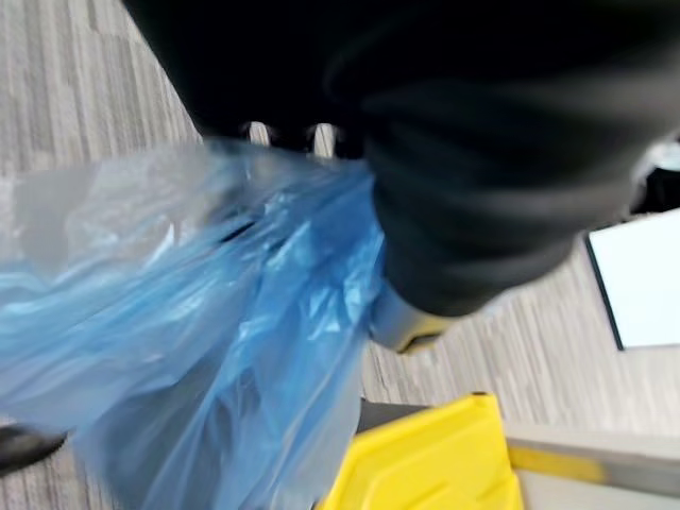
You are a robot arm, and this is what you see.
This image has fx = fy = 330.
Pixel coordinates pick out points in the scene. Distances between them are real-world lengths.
The estimated distance from the spot at pixel (163,267) to the spot at pixel (4,372) is 4.9 centimeters.
The distance between the camera and the spot at pixel (479,301) comes out to 8.3 centimeters.
Between the spot at pixel (26,370) and the spot at pixel (107,99), the one more in the foreground is the spot at pixel (26,370).
From where the picture was taken, the spot at pixel (4,372) is about 9.0 centimeters away.
The segment joining the spot at pixel (26,370) and the spot at pixel (107,99) has a length of 69.7 centimeters.
The camera depth at the spot at pixel (163,267) is 11.4 centimeters.
Of the spot at pixel (539,245) and the spot at pixel (257,236), the shallower in depth is the spot at pixel (539,245).
